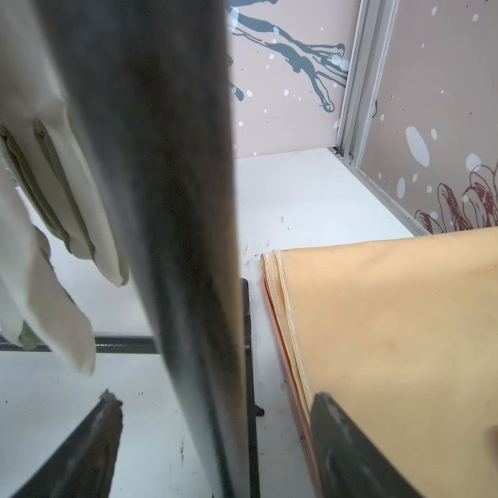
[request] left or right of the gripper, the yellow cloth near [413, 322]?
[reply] Right
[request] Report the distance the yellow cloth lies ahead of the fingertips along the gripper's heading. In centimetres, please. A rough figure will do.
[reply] Approximately 11 centimetres
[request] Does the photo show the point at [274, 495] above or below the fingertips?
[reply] Below
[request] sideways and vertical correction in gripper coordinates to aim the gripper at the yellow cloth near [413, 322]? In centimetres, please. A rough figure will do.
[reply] Right by 16 centimetres, then down by 6 centimetres
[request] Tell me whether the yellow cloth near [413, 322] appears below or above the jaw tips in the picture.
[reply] Above
